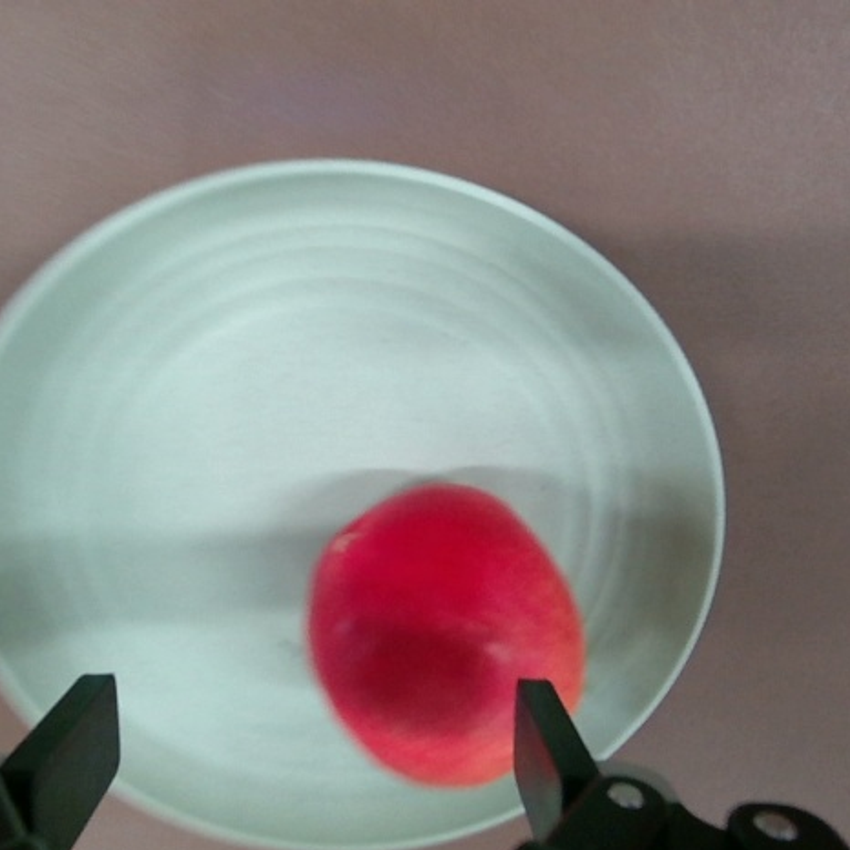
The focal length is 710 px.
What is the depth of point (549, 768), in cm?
11.8
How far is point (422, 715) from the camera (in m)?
0.18
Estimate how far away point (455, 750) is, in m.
0.18
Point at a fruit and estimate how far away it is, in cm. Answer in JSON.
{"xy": [447, 630], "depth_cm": 17.2}
